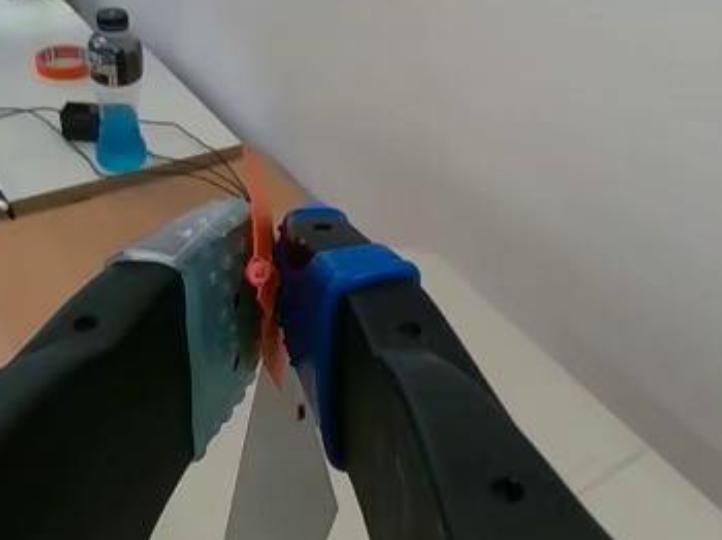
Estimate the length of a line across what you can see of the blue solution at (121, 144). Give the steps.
Actual size ≈ 9.1 cm
Endpoints: (121, 106), (121, 172)
Apparent size = 172 − 106 = 66 px
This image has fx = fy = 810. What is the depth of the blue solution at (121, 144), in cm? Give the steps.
Distance from the camera = focal length × actual size / apparent size = 810 × 9.1 / 66 = 111.7 cm
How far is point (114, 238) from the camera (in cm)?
101.5
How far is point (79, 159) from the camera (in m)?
1.12
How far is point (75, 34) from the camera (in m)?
1.44
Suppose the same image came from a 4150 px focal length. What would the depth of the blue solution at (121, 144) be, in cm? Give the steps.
Distance from the camera = focal length × actual size / apparent size = 4150 × 9.1 / 66 = 572.2 cm
